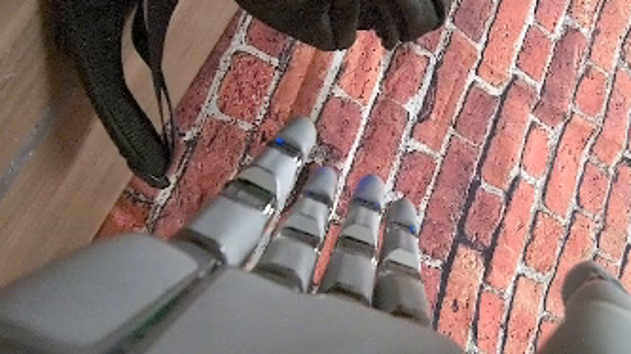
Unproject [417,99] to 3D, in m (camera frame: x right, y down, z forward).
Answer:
(0.166, -0.114, 0.656)

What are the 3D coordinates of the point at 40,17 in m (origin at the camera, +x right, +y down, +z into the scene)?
(-0.147, -0.081, 0.275)

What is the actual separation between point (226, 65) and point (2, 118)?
345 mm

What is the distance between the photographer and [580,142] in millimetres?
696

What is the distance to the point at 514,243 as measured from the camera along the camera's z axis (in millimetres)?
661

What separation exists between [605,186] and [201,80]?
0.701 metres

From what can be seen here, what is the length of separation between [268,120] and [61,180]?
0.862 ft

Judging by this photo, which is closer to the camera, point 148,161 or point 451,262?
point 148,161

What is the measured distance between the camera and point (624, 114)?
710 mm

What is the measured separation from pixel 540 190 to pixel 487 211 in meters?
0.115

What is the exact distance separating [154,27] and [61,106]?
88 mm

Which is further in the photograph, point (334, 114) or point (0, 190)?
point (334, 114)

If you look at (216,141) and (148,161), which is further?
(216,141)

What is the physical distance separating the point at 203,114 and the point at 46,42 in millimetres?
320

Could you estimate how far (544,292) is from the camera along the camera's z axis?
0.662m

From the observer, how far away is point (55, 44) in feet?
0.984

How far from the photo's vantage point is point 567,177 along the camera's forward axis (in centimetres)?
68.8

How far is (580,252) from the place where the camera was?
26.66 inches

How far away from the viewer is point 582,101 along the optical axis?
2.303 feet

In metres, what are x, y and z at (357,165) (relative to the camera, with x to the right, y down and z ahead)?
(0.066, -0.015, 0.621)

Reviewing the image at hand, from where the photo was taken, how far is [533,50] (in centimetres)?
69.6
